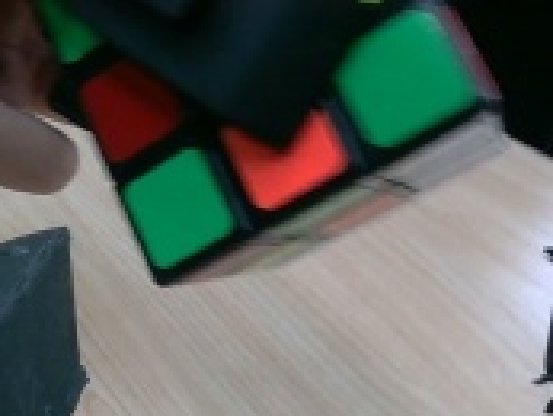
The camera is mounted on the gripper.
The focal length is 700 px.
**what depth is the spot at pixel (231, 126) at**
approximately 9.5 centimeters

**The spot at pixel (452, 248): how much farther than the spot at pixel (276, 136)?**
approximately 32.5 centimeters

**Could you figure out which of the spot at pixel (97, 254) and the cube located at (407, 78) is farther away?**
the spot at pixel (97, 254)

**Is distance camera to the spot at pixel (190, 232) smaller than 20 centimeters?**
yes

